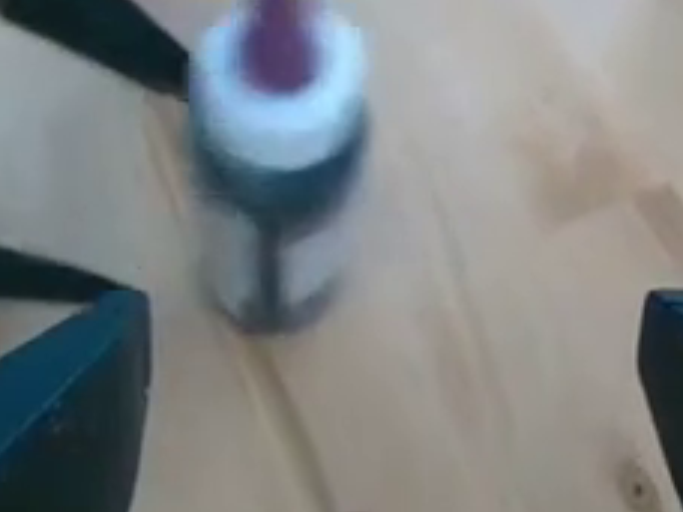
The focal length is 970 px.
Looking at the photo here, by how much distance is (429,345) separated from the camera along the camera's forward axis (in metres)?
0.245

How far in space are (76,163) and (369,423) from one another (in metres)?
0.104

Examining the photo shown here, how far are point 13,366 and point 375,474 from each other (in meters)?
0.160

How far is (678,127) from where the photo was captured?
0.880 ft

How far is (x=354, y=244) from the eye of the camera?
0.254 meters

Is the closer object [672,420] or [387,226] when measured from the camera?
[672,420]

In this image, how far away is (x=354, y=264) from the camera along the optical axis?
25.2 cm

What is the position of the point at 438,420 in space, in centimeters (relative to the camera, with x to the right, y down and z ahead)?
(2.3, 3.9, 23.9)

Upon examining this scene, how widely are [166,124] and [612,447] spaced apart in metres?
0.142

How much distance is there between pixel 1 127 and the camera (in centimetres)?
26.5

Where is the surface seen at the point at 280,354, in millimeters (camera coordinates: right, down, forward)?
(-15, 24, 244)

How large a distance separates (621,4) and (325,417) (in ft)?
0.485

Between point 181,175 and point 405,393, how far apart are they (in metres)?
0.082

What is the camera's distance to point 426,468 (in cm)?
23.5

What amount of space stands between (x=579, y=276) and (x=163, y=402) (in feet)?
0.358

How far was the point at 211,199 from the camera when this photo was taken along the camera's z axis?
7.59 inches

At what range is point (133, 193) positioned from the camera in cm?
25.8

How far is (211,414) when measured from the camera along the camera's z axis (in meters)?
0.238

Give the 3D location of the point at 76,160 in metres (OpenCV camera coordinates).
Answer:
(-0.072, -0.026, 0.261)

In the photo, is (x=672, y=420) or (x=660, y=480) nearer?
(x=672, y=420)
